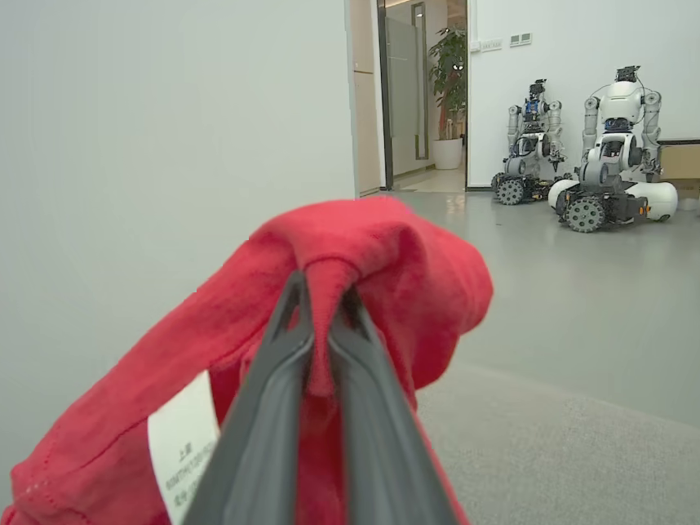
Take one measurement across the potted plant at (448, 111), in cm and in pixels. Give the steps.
True size ≈ 150.1 cm
Opposite edges: (448, 27), (448, 168)
Apparent size = 168 − 27 = 141 px
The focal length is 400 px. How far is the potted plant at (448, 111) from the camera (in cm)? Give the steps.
Depth = focal length × true size / apparent size = 400 × 150.1 / 141 = 425.8 cm
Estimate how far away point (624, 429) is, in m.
0.430
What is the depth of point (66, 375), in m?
0.559
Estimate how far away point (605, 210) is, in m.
2.385
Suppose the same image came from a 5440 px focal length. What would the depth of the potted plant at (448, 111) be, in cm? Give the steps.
Depth = focal length × true size / apparent size = 5440 × 150.1 / 141 = 5791.1 cm
